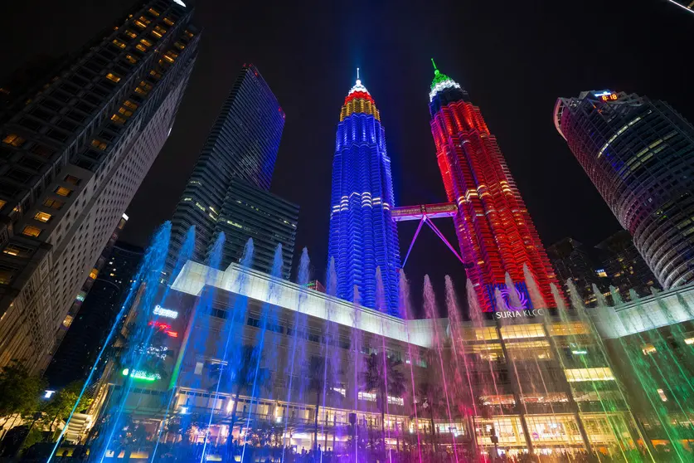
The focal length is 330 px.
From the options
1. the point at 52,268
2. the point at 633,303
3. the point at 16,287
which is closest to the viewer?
the point at 16,287

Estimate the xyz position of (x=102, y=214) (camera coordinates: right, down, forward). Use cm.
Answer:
(-5252, -365, 7162)

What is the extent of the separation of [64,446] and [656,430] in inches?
3386

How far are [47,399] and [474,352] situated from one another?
92971 millimetres

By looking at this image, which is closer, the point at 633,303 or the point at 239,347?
the point at 239,347

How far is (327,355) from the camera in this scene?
2420 inches

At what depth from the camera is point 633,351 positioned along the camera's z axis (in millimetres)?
65688

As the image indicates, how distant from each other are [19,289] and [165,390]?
23216 millimetres

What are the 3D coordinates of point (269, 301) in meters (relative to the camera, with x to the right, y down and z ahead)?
(-14.24, 12.94, 61.59)

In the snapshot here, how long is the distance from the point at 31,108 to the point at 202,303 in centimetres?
4401

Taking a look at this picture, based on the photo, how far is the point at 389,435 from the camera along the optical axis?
192ft

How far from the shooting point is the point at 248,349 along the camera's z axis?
48.9m

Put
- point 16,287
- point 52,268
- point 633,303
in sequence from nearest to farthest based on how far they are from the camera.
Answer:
point 16,287 → point 52,268 → point 633,303

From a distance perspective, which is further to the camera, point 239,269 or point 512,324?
point 512,324

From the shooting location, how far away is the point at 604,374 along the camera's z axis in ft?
209

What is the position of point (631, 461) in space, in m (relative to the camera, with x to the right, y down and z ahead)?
(45.00, 36.40, 52.78)

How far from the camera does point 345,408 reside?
2237 inches

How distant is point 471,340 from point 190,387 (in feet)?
181

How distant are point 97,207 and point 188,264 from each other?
2369cm

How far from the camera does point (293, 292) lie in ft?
213

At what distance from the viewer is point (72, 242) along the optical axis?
59.2m

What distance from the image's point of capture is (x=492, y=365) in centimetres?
6856

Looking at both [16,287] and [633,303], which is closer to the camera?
[16,287]
